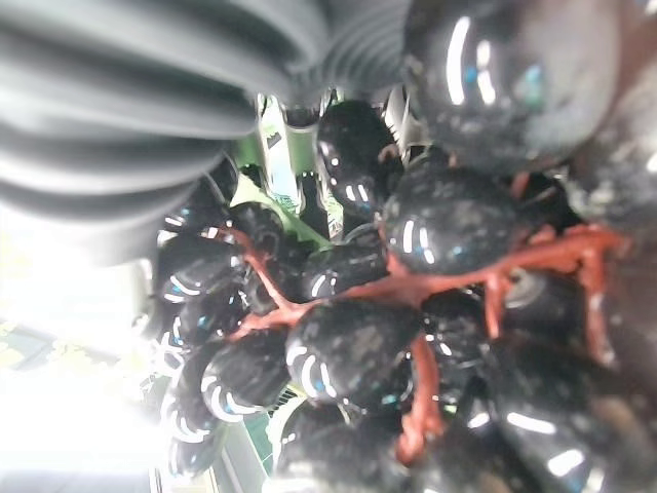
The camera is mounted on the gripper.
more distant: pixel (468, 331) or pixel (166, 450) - pixel (166, 450)
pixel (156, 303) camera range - 7.5 cm
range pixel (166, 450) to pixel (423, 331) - 7.0 cm
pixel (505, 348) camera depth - 5.0 cm
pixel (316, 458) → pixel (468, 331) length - 3.6 cm
